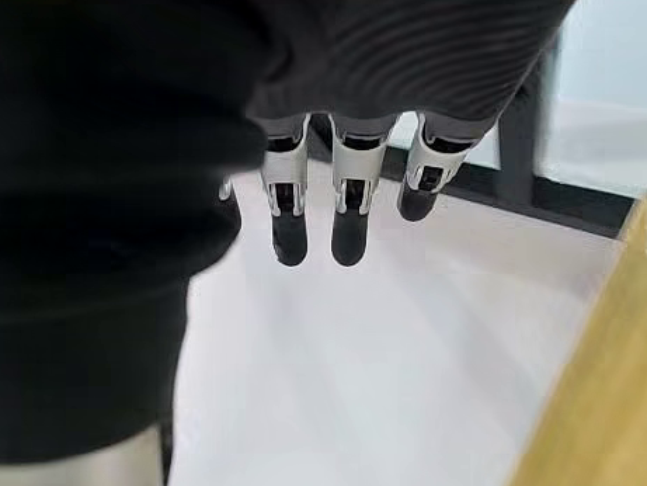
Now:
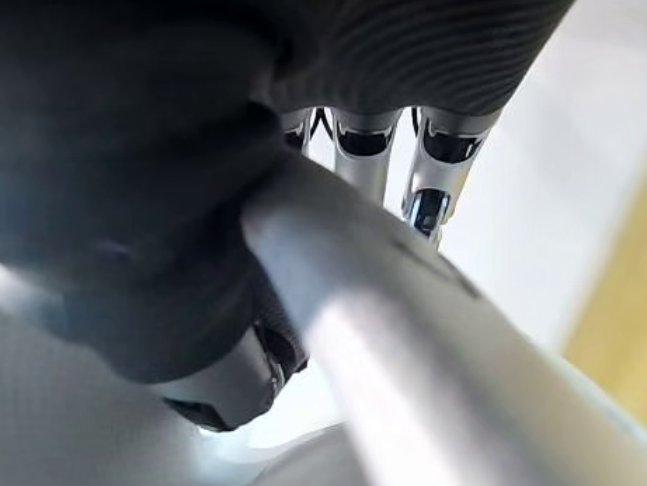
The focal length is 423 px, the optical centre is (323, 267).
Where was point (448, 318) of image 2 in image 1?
out of view
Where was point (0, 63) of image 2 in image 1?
on the gripper
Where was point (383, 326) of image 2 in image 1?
out of view
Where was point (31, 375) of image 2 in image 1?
out of view
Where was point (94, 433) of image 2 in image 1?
out of view
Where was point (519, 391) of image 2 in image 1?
out of view
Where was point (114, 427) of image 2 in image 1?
out of view
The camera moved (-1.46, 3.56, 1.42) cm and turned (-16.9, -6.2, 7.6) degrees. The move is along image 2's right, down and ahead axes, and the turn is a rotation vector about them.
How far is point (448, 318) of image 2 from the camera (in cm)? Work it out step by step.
In image 1: out of view, so can't triangulate
Depth by eye ≈ 6.5 cm
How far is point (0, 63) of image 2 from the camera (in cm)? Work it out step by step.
In image 1: it moves with the camera, so can't triangulate
Depth by eye ≈ 3.7 cm
